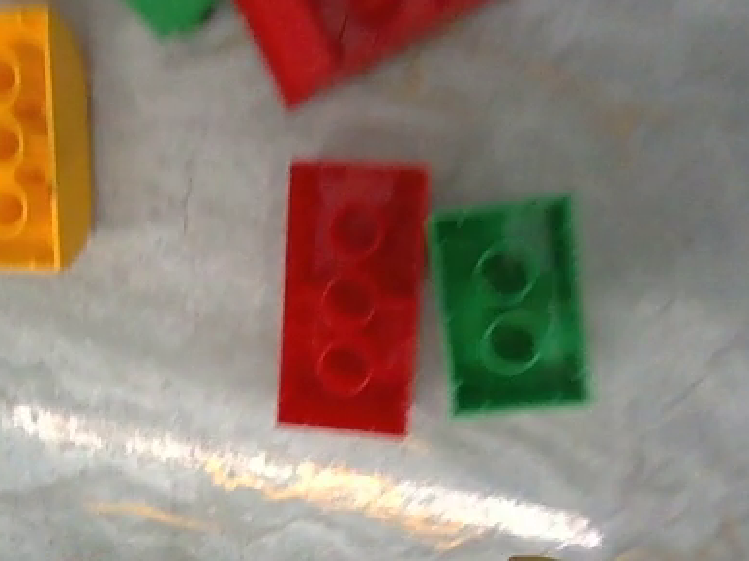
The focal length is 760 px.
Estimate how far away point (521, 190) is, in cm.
18.7
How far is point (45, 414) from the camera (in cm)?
22.2
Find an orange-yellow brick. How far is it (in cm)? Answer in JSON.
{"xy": [14, 101], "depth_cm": 18.6}
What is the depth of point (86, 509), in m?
0.224
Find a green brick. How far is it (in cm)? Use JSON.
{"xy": [500, 260], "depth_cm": 17.1}
